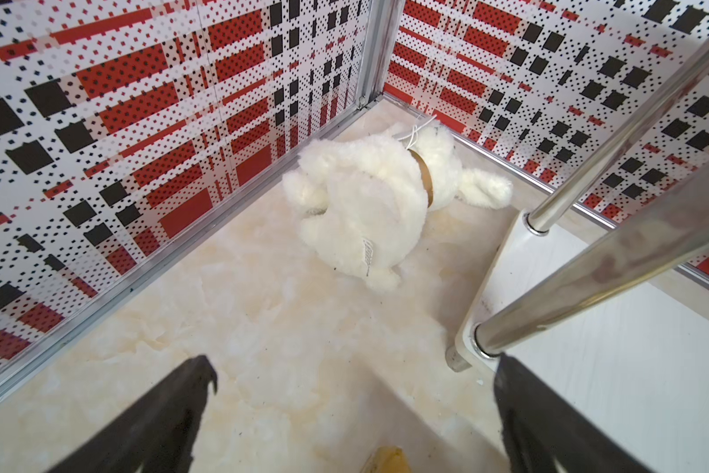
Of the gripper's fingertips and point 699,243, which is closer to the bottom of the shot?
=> the gripper's fingertips
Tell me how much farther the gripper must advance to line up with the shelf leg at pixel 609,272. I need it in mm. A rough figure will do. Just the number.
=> 64
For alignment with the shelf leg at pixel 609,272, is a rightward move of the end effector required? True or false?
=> true
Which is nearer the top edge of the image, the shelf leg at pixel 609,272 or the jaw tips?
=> the shelf leg at pixel 609,272
